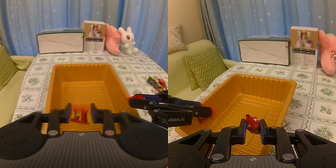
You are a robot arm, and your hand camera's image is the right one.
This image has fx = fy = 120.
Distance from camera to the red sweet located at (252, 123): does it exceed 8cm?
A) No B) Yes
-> B) Yes
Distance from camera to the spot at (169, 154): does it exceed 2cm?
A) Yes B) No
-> A) Yes
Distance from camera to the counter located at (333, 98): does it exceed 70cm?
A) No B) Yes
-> A) No
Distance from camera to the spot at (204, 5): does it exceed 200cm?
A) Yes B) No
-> B) No
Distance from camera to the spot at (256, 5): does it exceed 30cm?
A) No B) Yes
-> B) Yes
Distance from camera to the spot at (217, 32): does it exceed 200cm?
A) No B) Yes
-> A) No
